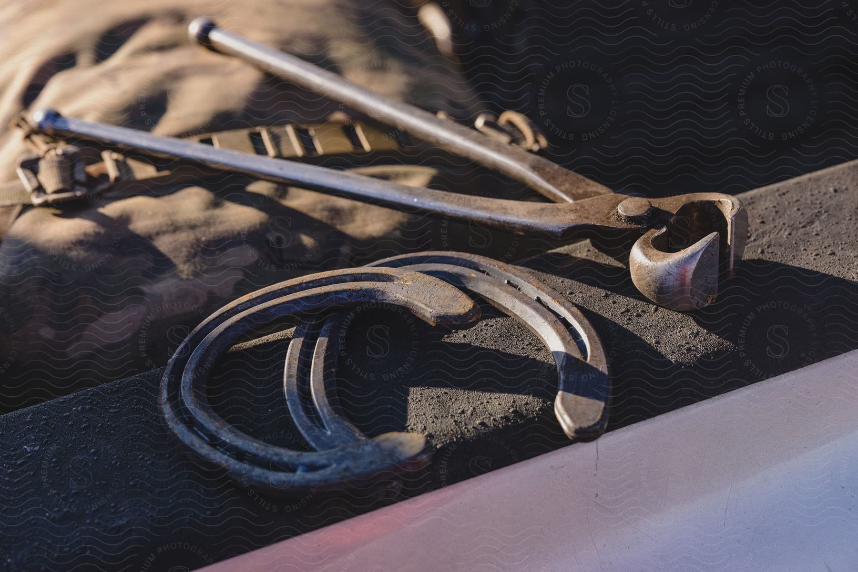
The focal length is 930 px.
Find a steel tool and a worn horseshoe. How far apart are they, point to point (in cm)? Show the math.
Steel tool: pixel (583, 209), depth ≈ 41.4 cm
Worn horseshoe: pixel (275, 309), depth ≈ 39.5 cm
Difference in the image plane ≈ 14.1 cm
Depth difference = 41.4 - 39.5 = 1.9 cm
Distance = √(difference in the image plane² + depth difference²) = √(14.1² + 1.9²) = 14.2 cm
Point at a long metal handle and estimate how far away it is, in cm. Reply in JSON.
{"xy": [350, 182], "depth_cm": 44.0}
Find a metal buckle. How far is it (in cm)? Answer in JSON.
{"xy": [53, 176], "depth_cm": 46.9}
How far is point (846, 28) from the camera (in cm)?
57.8
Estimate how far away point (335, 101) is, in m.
0.518
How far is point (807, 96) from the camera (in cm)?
56.5
